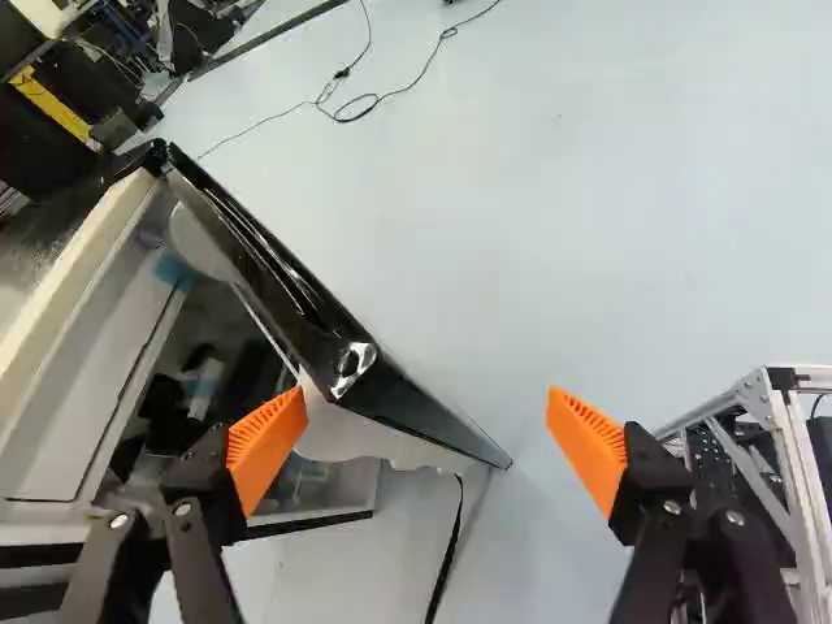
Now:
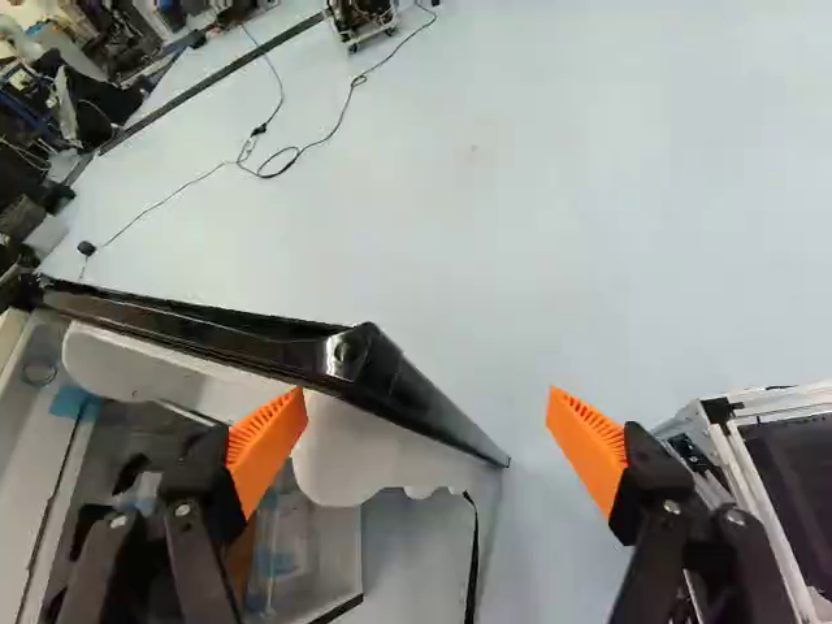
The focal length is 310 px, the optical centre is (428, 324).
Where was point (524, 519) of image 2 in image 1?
[536, 482]
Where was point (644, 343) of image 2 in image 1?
[700, 344]
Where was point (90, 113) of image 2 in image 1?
[185, 38]
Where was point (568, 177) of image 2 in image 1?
[656, 161]
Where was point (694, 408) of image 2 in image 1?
[757, 374]
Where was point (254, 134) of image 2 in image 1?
[336, 77]
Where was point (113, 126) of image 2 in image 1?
[204, 54]
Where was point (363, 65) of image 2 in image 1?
[456, 17]
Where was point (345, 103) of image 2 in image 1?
[431, 54]
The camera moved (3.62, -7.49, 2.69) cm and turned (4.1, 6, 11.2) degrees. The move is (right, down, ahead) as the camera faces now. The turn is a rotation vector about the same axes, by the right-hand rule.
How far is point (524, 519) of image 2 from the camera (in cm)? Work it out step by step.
Same point in image 1: (536, 482)
Lens distortion: small
With the camera's turn undone = (536, 482) rotated by (-4.1, -6, -11.2) degrees = (535, 483)
Disparity in y = 483 - 519 = -36 px
Pixels from centre = 483 - 324 = 159 px
Depth = (focal length * move down - pixels from centre * move ahead) / disparity = (310 * (-7.49) - 159 * 2.69) / (-36) = (-2321.9 - 427.71) / (-36) = -2749.61 / (-36) = 76.4 cm
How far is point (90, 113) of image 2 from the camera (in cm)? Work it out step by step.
Same point in image 1: (185, 38)
Lens distortion: too large to triangulate
Depth ~ 343.7 cm
